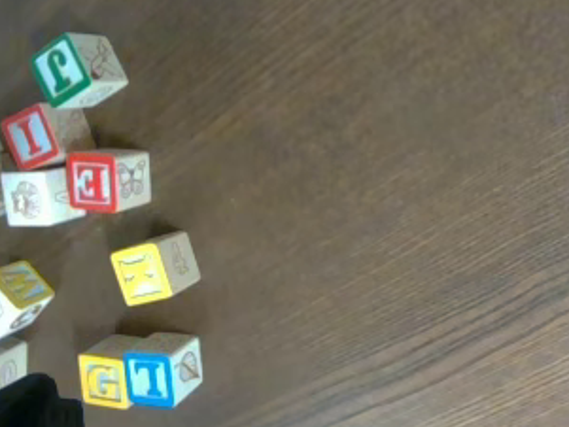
**Check whether the green-faced cube near (76,67) measures more than 2 cm from side to side.**
yes

**distance camera the green-faced cube near (76,67)
Answer in cm. Tell me briefly.**
I'd say 31.5 cm.

**distance from camera to the red-faced cube near (110,170) in cm? Tell me briefly.**
Estimated at 32.1 cm.

